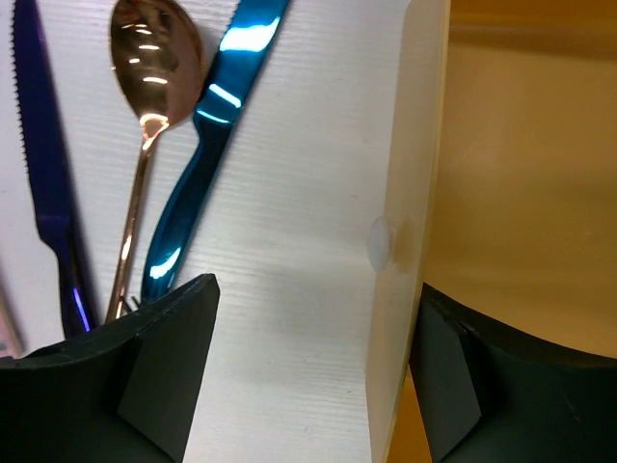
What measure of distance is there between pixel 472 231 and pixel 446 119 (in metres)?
0.054

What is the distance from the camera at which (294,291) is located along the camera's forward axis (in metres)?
0.194

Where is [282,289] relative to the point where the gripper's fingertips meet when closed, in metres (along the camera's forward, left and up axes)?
(0.045, 0.011, -0.010)

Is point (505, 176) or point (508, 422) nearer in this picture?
point (508, 422)

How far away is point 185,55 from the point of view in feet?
0.482

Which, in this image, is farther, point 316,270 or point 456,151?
point 316,270

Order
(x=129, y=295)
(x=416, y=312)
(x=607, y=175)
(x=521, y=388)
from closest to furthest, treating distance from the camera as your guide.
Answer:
(x=521, y=388)
(x=416, y=312)
(x=607, y=175)
(x=129, y=295)

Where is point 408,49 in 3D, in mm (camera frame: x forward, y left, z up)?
(155, -42, 74)

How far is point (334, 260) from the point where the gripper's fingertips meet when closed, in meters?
0.043

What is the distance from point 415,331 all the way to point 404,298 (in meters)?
0.016

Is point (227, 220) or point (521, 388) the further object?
point (227, 220)

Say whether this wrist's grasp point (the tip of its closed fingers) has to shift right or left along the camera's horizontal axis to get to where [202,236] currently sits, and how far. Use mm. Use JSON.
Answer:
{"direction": "left", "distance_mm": 51}

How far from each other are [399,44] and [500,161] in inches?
2.70

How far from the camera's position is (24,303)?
7.91 inches

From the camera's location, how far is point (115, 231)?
18.8 centimetres

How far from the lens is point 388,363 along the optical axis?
0.157 m

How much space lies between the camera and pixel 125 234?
0.615ft

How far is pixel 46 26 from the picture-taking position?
163 mm

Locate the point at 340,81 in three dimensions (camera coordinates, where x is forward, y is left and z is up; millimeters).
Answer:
(165, -16, 65)

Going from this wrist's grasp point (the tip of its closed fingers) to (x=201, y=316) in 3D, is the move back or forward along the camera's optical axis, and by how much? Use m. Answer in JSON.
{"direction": "back", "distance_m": 0.018}

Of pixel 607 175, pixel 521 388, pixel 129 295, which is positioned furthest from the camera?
pixel 129 295

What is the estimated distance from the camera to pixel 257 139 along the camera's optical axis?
6.83 inches

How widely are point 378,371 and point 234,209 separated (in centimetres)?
10.3

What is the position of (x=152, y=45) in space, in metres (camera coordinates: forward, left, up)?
(0.140, 0.057, 0.069)

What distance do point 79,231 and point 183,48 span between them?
0.106 meters

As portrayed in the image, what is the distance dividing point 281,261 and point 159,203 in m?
0.066

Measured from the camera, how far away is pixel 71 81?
169 mm
